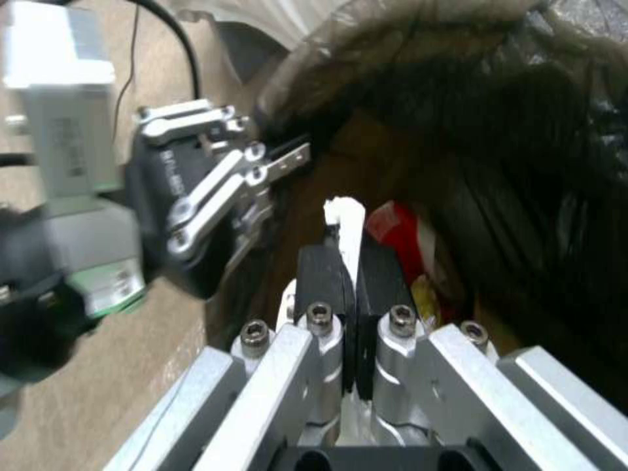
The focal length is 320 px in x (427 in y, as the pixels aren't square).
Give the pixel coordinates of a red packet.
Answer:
[392, 229]

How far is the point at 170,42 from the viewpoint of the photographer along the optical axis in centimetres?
111.9
